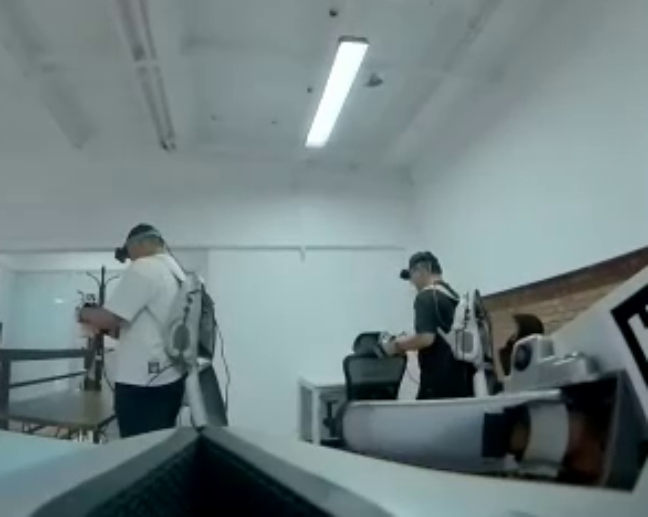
What distance separates the spot at (270, 420) from the camera? (Unit: m) Reply in plain English.
The depth at the spot at (270, 420) is 3.32 meters.
What distance separates the spot at (71, 78) from the camera? (Unit: m) Reply in plain English.
The depth at the spot at (71, 78) is 2.46 meters.
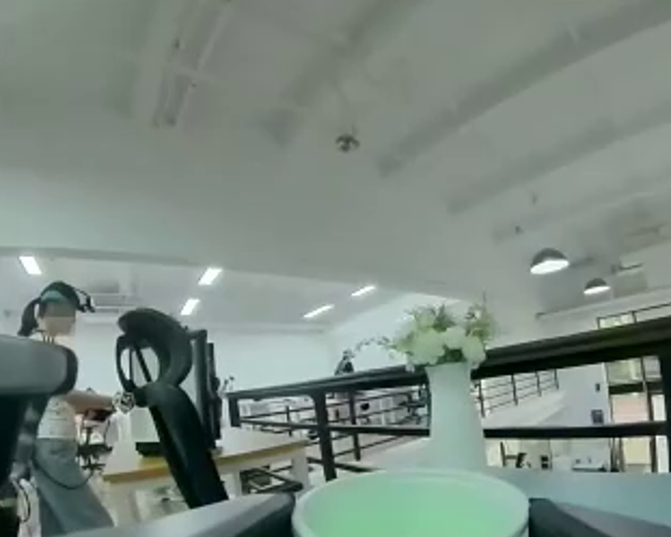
What distance separates the spot at (326, 98) from the camera? (Unit: m) Reply in plain English.
The depth at the spot at (326, 98) is 3.20 meters.
What distance separates the spot at (533, 175) from the camera? (Unit: m) Reply in plain English.
The depth at the spot at (533, 175) is 4.05 meters.
